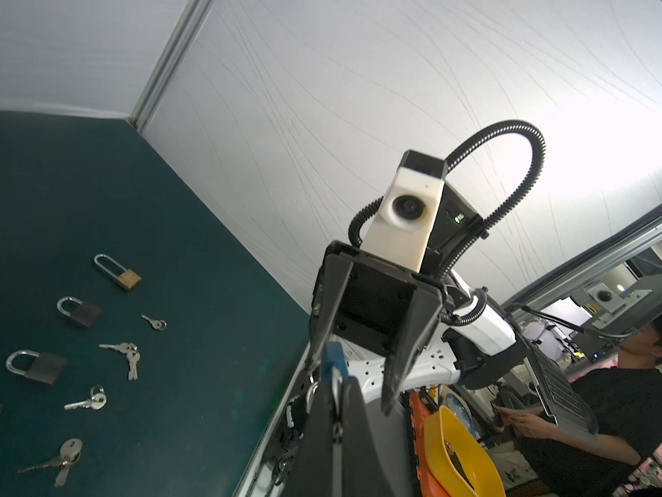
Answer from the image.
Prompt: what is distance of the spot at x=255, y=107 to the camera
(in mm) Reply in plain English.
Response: The distance between the lens and the spot at x=255, y=107 is 694 millimetres.

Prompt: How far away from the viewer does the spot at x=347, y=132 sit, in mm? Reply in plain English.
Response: From the viewpoint of this photo, the spot at x=347, y=132 is 662 millimetres away.

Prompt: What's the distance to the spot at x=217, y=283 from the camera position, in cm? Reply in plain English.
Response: The range from the camera to the spot at x=217, y=283 is 62.1 centimetres.

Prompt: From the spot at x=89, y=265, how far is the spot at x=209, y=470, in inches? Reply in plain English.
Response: The 3D distance between the spot at x=89, y=265 and the spot at x=209, y=470 comes to 13.8 inches.

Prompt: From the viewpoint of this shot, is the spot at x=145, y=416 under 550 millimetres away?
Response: Yes.

